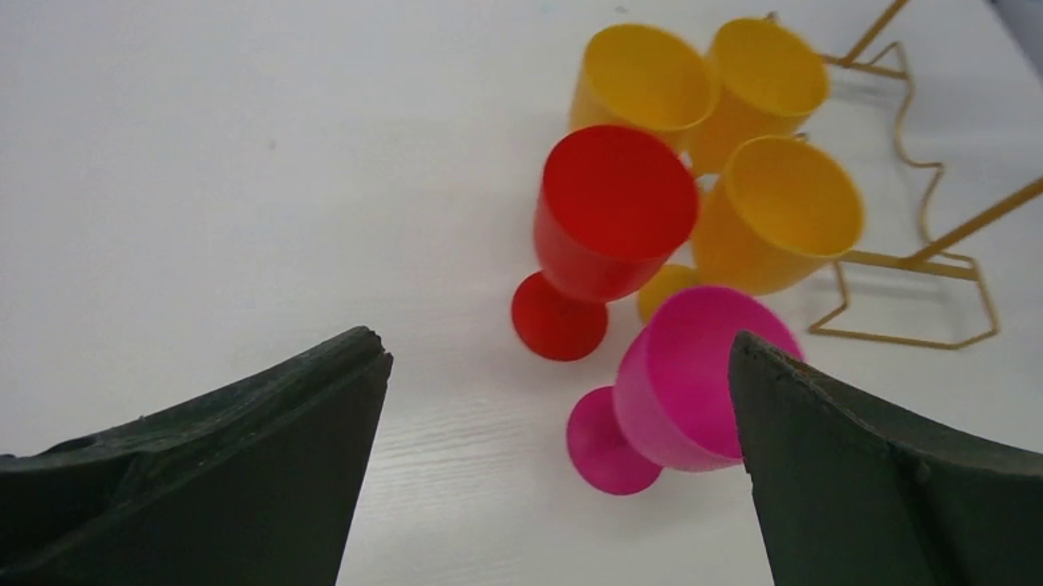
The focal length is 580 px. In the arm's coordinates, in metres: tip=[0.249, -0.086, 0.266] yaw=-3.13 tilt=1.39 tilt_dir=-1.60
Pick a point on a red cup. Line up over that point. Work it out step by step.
Red cup: at (617, 199)
Going straight down, the gripper lands at: (471, 482)
Error right in the image ≈ 0.058 m
Error up in the image ≈ 0.136 m
Image right, in the arm's axes = (cos(yaw), sin(yaw)) = (cos(-3.13), sin(-3.13)) = (-1.000, -0.012)
Image up, in the arm's axes = (-sin(yaw), cos(yaw)) = (0.012, -1.000)
Move = error right * image right + error up * image up = 0.058 * (-1.000, -0.012) + 0.136 * (0.012, -1.000) = (-0.056, -0.137) m
New position = tip + move = (0.249, -0.086) + (-0.056, -0.137) = (0.193, -0.223) m
Length of the move = sqrt((-0.056)^2 + (-0.137)^2) = 0.148 m
Lined up before moving (within 0.02 m)? 0.148 >= 0.02, so no
